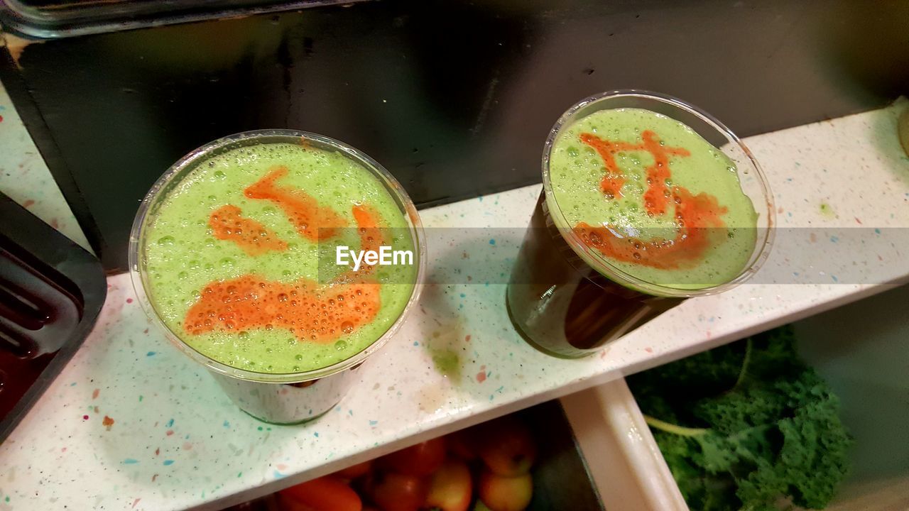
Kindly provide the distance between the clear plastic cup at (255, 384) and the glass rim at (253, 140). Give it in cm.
Roughly 8 cm
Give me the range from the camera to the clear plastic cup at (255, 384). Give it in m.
Roughly 0.26 m
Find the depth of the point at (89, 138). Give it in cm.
Roughly 27 cm
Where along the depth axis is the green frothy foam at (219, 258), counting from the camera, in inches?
Roughly 10 in
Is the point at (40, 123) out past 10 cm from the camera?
Yes
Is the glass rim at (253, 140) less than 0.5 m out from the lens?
Yes
